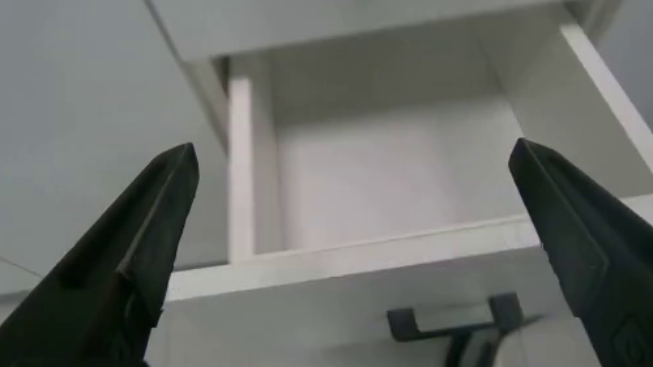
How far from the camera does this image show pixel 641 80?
39.8 centimetres

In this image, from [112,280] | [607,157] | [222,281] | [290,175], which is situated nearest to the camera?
[112,280]

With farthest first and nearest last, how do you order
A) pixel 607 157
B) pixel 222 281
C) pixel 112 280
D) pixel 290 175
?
pixel 290 175 > pixel 607 157 > pixel 222 281 > pixel 112 280

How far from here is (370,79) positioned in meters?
0.520

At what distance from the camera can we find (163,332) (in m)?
0.706

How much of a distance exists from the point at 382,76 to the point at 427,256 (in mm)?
319

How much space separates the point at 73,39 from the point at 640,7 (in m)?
0.418

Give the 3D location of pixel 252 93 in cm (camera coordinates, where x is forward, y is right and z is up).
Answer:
(37.4, -6.5, 8.0)

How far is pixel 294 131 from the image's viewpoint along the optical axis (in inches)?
19.39

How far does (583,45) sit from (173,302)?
382 millimetres

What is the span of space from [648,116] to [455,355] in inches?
15.26

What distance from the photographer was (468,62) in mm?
520

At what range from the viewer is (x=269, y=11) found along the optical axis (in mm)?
277

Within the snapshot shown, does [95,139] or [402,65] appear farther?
[402,65]

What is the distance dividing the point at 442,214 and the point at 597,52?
0.195m

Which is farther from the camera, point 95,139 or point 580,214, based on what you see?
point 95,139

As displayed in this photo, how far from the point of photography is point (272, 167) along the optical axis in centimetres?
43.2

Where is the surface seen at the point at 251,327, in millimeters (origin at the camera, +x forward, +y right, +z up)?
(321, -56, -107)

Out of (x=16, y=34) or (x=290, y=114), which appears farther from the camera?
(x=290, y=114)

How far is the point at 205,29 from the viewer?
283 mm

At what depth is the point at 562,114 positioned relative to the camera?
394mm

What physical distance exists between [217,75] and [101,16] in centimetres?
10.3

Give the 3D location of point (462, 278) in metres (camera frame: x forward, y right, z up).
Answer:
(0.285, 0.091, -0.063)
